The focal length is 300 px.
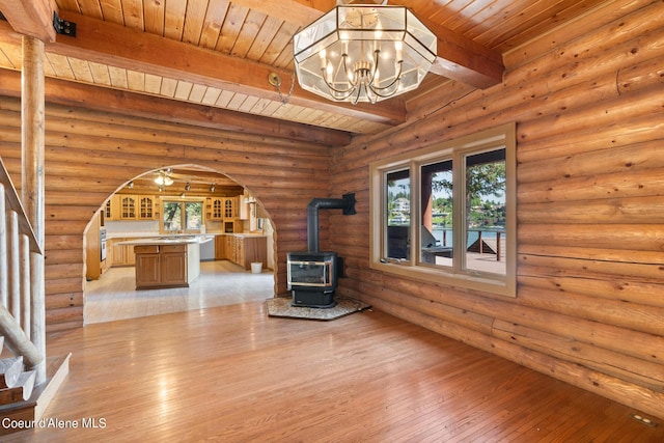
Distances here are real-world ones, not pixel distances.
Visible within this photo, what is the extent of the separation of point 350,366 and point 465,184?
7.89 ft

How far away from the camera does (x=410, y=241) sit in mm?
4289

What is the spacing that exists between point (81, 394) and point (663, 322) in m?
4.30

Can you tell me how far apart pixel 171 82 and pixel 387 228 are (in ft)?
11.3

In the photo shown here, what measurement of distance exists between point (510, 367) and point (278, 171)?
435 cm

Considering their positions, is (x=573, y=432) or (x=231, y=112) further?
(x=231, y=112)

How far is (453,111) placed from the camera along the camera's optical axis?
11.5 feet

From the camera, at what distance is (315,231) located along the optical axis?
495cm

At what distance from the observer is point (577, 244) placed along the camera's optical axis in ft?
8.03

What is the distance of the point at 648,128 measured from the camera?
2.09 m

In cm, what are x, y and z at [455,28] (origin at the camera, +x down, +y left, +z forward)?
(-163, -105, 253)

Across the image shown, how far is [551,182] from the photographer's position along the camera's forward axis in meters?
2.60

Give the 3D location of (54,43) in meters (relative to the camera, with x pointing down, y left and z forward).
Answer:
(-1.39, 2.16, 2.32)

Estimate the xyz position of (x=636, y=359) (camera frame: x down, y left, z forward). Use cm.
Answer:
(100, -221, 217)

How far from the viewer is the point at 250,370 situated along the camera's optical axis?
2.77 m

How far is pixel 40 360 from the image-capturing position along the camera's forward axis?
90.3 inches

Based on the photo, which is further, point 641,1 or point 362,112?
point 362,112

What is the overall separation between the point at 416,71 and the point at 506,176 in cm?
154

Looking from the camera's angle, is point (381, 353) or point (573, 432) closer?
point (573, 432)

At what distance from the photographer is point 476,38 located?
2.69 meters

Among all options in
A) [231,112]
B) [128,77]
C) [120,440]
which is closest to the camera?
[120,440]

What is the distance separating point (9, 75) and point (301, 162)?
150 inches

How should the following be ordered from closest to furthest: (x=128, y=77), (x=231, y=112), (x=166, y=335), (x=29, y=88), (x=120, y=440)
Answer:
(x=120, y=440) → (x=29, y=88) → (x=128, y=77) → (x=166, y=335) → (x=231, y=112)
